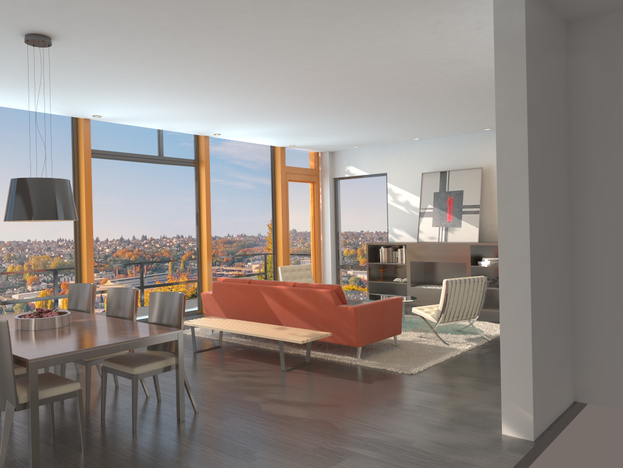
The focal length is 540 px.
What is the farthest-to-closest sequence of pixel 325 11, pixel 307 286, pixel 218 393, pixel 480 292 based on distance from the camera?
pixel 480 292 → pixel 307 286 → pixel 218 393 → pixel 325 11

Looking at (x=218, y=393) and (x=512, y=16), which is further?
(x=218, y=393)

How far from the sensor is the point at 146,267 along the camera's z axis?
29.0ft

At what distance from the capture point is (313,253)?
1195 cm

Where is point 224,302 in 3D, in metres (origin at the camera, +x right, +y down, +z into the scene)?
(-1.14, 0.97, 7.12)

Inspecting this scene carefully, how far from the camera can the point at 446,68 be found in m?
5.73

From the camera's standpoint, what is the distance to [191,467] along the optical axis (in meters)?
3.41

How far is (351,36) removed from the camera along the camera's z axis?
469 centimetres

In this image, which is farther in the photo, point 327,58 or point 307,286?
point 307,286

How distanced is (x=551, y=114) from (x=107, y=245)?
6.60 meters

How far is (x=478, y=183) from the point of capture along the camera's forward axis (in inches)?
380

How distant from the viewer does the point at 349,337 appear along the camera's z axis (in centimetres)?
589

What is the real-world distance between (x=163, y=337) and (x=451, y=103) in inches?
203

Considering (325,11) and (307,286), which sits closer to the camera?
(325,11)

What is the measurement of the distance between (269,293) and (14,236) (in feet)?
11.9

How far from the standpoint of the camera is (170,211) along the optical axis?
9.19 metres

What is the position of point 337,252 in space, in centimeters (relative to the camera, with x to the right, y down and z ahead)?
(59, 52, 1201)

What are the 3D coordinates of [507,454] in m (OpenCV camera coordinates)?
(1.27, 1.46, 3.49)

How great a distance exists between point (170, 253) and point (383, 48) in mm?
5576

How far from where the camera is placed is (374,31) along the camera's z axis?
15.1 ft

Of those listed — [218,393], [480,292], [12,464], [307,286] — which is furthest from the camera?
[480,292]

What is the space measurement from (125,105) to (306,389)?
4.46 metres

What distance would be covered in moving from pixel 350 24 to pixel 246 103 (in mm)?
2956
